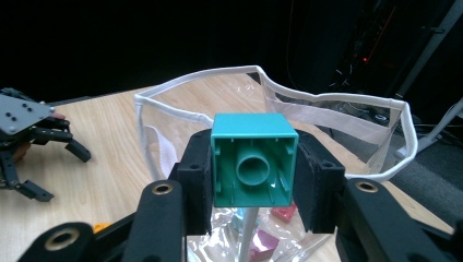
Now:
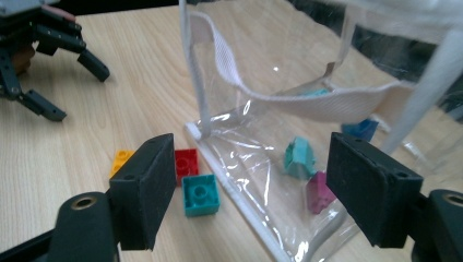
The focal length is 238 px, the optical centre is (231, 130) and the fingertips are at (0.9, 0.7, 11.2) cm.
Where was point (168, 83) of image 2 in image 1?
[140, 159]
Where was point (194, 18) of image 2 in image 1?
[147, 127]
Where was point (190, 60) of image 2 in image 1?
[146, 156]
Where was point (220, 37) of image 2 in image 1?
[164, 142]
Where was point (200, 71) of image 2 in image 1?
[154, 163]
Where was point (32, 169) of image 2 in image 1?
[22, 246]
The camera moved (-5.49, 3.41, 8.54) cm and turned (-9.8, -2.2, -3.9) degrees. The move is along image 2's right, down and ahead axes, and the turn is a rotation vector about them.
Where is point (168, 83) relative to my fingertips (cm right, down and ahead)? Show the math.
In image 1: (140, 159)
Lens distortion: small
Without the rotation = (140, 159) rotated by (9.8, 2.2, 3.9) degrees = (150, 112)
Disparity in y = 112 - 83 = 29 px
Pixels from centre = 112 - 130 = -18 px
Depth = (focal length * move down - pixels from centre * move ahead) / disparity = (238 * 3.41 - (-18) * 8.54) / 29 = (811.58 - (-153.72)) / 29 = 965.3 / 29 = 33.3 cm
Right of the camera = (x - centre x) * depth / focal length = (168 - 231) * 33.3 / 238 = -8.8 cm
Down from the camera = (y - centre y) * depth / focal length = (83 - 130) * 33.3 / 238 = -6.6 cm
From the fingertips = (right, down, depth) - fingertips = (-8.8, -6.6, 33.3) - (0.9, 0.7, 11.2) = (-9.7, -7.3, 22.1) cm
Between the fingers? no
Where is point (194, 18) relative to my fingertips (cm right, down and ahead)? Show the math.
In image 1: (147, 127)
Lens distortion: small
Without the rotation = (147, 127) rotated by (9.8, 2.2, 3.9) degrees = (157, 81)
Disparity in y = 81 - 18 = 63 px
Pixels from centre = 81 - 130 = -49 px
Depth = (focal length * move down - pixels from centre * move ahead) / disparity = (238 * 3.41 - (-49) * 8.54) / 63 = (811.58 - (-418.46)) / 63 = 1230.04 / 63 = 19.5 cm
Right of the camera = (x - centre x) * depth / focal length = (194 - 231) * 19.5 / 238 = -3.0 cm
Down from the camera = (y - centre y) * depth / focal length = (18 - 130) * 19.5 / 238 = -9.2 cm
From the fingertips = (right, down, depth) - fingertips = (-3.0, -9.2, 19.5) - (0.9, 0.7, 11.2) = (-3.9, -9.9, 8.3) cm
Between the fingers? no
